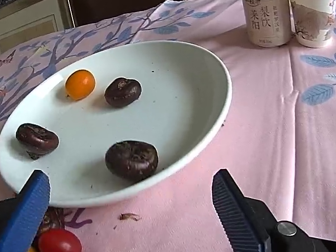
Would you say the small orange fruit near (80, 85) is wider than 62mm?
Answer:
no
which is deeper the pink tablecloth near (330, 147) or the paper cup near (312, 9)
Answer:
the paper cup
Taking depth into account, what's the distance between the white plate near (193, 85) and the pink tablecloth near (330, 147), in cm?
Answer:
16.1cm
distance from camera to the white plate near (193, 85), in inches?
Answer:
11.6in
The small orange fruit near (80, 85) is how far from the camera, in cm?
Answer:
33.9cm
